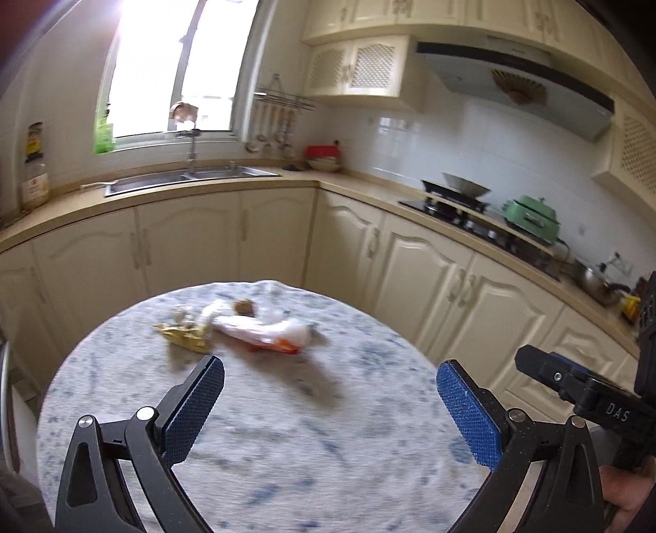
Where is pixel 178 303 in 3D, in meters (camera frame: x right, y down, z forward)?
(-0.239, 0.021, 0.362)

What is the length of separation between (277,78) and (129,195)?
119.5 centimetres

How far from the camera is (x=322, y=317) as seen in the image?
405 millimetres

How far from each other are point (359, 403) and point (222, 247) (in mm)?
884

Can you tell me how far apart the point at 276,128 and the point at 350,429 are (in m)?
1.662

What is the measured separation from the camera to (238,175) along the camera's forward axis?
1.046 meters

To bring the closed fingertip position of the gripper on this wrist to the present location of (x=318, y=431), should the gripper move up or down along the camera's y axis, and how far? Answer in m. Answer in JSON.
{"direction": "down", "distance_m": 0.109}

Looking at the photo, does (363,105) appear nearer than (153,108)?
No

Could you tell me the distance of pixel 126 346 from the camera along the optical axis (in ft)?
0.859

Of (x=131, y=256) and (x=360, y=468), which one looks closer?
(x=360, y=468)

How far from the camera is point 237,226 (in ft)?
3.197

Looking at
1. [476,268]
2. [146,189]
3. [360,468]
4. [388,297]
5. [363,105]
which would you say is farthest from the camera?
[363,105]

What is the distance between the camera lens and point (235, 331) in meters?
0.311

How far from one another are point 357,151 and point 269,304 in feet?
5.049

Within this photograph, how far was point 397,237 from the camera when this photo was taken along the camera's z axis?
1.004 meters

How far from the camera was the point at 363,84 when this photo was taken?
1097 mm

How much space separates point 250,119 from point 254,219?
2.466ft

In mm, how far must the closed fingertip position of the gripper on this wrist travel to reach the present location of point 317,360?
204

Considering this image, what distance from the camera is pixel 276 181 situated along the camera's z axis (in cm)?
100.4

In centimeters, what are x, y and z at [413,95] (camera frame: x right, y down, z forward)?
(45.2, -106.3, 107.5)

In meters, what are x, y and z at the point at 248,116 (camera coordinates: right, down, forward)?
(-0.479, -1.010, 1.218)

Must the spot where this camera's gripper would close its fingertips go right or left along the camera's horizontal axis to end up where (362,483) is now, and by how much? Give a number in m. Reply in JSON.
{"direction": "right", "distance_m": 0.030}

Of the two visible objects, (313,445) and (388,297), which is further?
(388,297)

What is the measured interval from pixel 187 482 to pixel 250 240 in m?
1.000

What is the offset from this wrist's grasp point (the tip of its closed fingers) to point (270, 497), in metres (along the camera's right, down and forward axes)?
(-0.051, 0.143, 0.036)

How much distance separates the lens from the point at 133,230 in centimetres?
65.7

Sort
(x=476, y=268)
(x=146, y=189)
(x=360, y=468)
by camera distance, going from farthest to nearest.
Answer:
(x=476, y=268) → (x=146, y=189) → (x=360, y=468)
